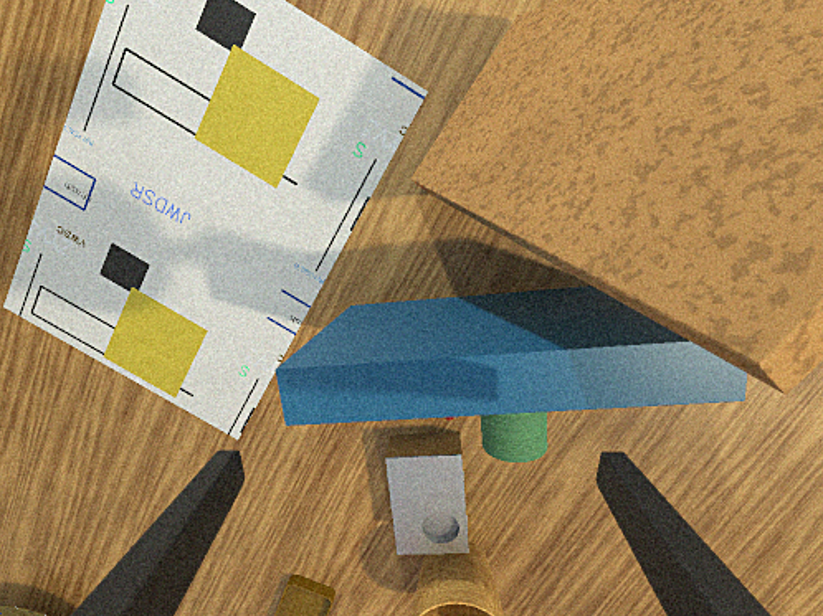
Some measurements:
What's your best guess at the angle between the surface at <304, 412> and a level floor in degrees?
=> 0
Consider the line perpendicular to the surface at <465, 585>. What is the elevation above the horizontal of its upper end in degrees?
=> 5
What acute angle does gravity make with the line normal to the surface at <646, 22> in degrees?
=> 63
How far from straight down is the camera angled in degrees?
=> 13
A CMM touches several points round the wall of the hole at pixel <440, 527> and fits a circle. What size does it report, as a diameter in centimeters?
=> 2.7
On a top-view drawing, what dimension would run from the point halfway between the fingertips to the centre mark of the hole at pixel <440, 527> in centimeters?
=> 14.6
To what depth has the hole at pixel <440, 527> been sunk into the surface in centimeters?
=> 0.6
